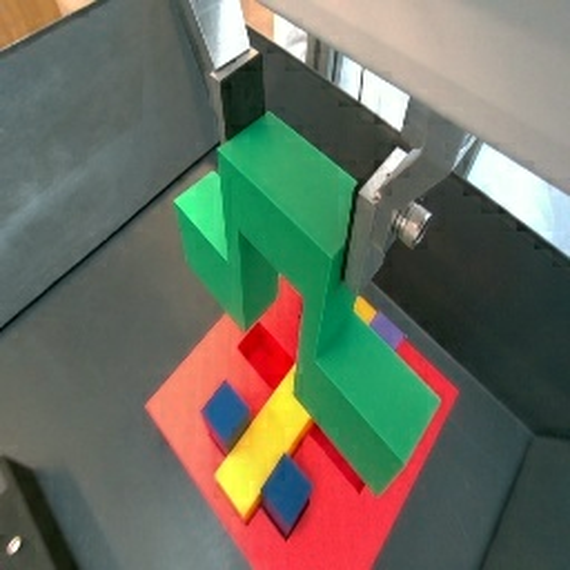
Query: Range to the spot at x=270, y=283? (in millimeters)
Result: 218 millimeters
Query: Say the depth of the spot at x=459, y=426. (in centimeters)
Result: 40.0 centimeters
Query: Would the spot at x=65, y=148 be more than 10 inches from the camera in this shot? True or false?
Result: True
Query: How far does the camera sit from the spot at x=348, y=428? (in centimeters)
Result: 17.2 centimeters
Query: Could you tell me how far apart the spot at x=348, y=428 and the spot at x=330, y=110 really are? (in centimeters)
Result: 33.5 centimeters
